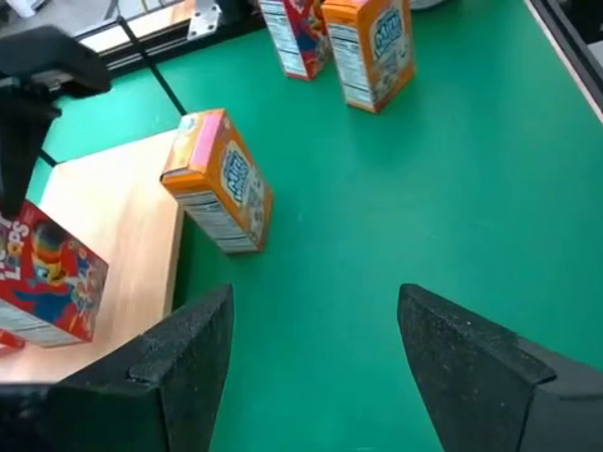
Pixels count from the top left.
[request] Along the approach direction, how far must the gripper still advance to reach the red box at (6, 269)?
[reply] 139 mm
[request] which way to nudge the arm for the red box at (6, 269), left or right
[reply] left
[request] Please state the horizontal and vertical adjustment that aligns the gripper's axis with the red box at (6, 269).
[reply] 187 mm to the left; 58 mm down
